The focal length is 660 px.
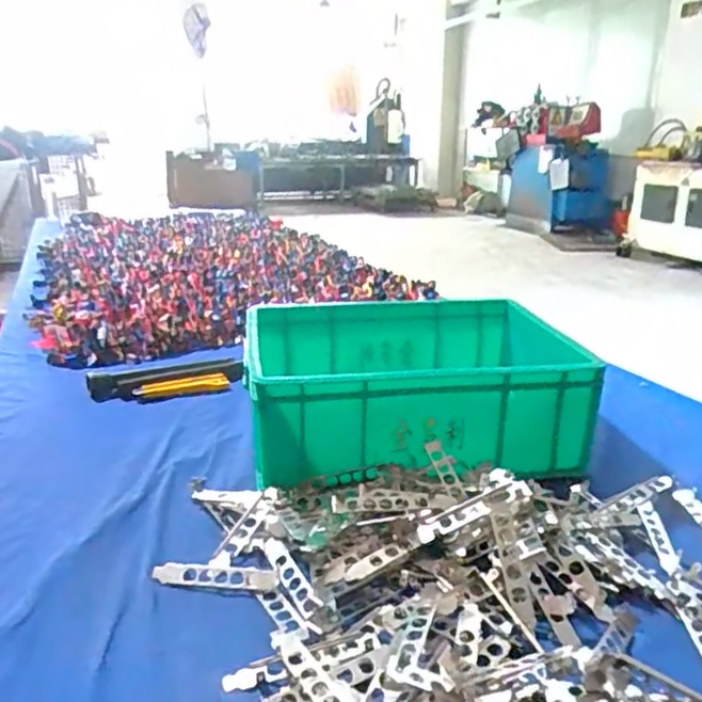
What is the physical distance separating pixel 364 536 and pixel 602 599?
219 millimetres

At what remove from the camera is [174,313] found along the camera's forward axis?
1403 millimetres

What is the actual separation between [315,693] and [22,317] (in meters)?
1.25

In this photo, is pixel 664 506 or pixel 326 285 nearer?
pixel 664 506

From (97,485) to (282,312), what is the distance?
0.36 m

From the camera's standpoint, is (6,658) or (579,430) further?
(579,430)

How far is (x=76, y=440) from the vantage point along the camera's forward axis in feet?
2.96

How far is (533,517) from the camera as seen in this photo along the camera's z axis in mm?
626

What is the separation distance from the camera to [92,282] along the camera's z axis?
1.66 metres

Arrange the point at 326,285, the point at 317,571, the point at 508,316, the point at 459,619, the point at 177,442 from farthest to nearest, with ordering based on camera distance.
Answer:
the point at 326,285 → the point at 508,316 → the point at 177,442 → the point at 317,571 → the point at 459,619

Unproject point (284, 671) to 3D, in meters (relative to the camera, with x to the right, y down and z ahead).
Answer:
(-0.050, 0.242, 0.499)

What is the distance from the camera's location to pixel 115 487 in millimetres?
772

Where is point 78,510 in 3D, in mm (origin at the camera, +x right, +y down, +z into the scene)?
(-301, 176, 730)

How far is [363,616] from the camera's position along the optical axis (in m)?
0.56

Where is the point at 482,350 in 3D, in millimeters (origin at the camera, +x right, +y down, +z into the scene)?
(207, -1, 1040)

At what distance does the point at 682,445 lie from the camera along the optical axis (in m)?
0.86

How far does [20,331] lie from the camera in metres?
1.35

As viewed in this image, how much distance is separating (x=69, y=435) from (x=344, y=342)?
1.348 feet

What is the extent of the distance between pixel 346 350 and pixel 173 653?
559 millimetres

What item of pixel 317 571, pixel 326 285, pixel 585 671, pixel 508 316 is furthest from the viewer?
pixel 326 285

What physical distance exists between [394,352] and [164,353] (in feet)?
1.53

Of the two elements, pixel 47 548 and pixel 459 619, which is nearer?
pixel 459 619

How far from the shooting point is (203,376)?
3.582 ft
